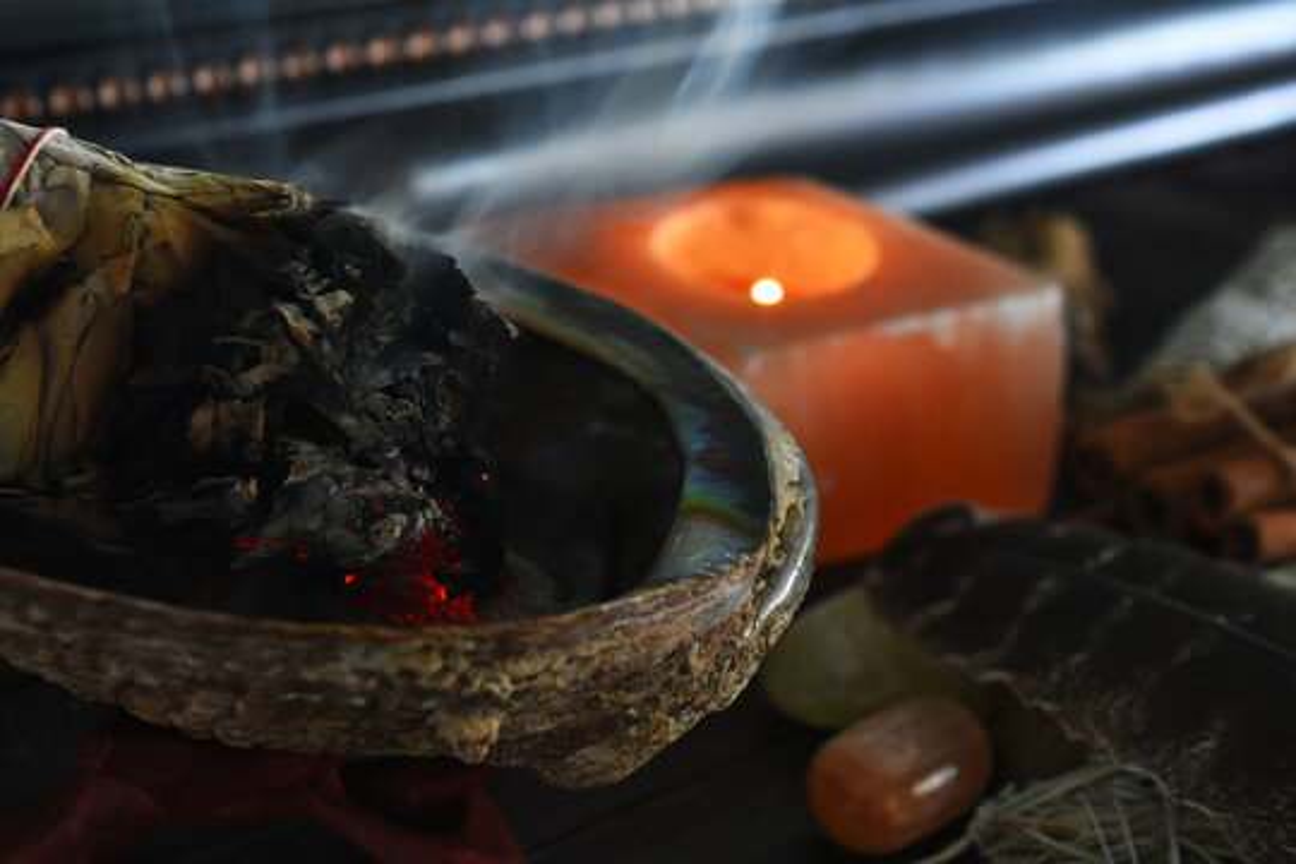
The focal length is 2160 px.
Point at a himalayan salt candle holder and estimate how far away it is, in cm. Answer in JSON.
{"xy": [838, 339], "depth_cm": 33.5}
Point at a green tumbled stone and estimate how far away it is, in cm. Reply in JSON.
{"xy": [848, 666], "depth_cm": 31.4}
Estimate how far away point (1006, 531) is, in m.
0.317
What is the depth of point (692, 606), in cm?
23.2
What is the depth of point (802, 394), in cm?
33.4
